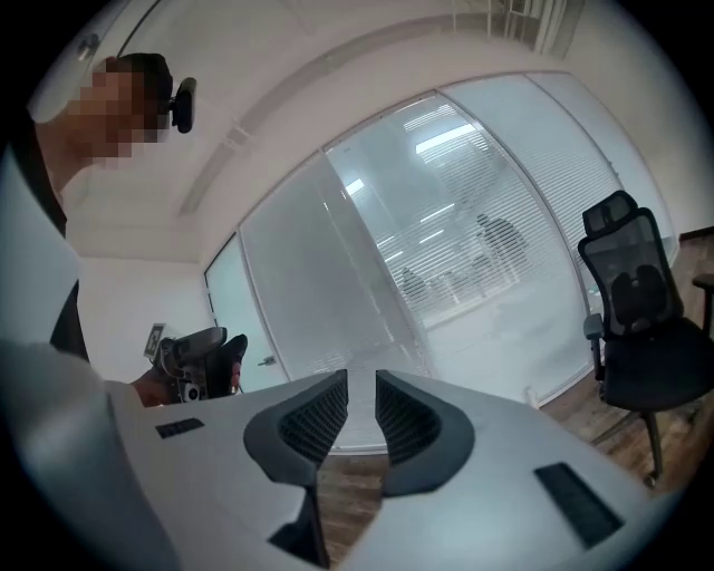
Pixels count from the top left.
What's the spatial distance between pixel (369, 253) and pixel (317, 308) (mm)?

512

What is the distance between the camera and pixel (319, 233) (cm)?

111.6

